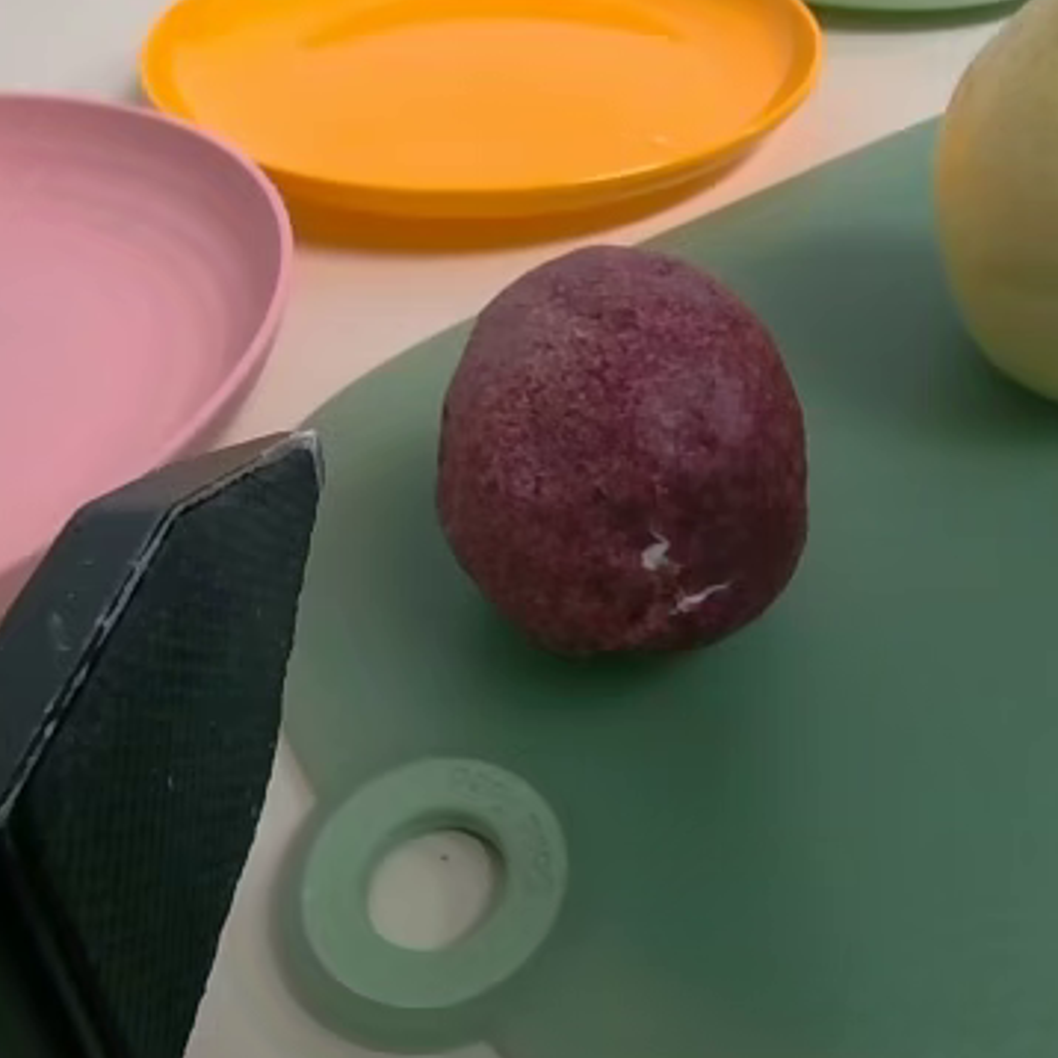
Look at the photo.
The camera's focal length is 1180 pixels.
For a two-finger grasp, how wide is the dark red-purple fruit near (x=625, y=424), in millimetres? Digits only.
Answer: 51
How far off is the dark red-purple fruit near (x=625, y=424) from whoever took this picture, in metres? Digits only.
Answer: 0.152
